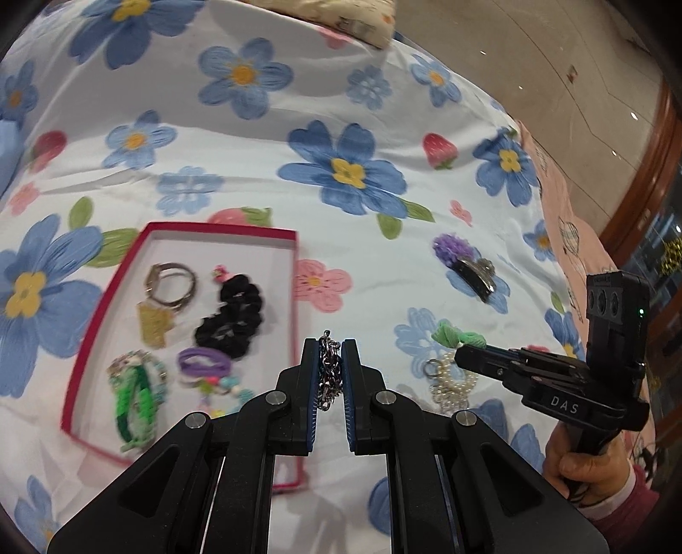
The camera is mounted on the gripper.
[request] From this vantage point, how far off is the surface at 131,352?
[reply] It's 193 millimetres away.
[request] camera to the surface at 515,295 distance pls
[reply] Close to 436 millimetres.
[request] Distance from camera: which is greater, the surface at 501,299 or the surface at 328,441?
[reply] the surface at 501,299
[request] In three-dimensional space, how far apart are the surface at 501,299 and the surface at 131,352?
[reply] Straight line: 544 millimetres.
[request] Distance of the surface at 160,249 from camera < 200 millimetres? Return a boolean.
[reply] false
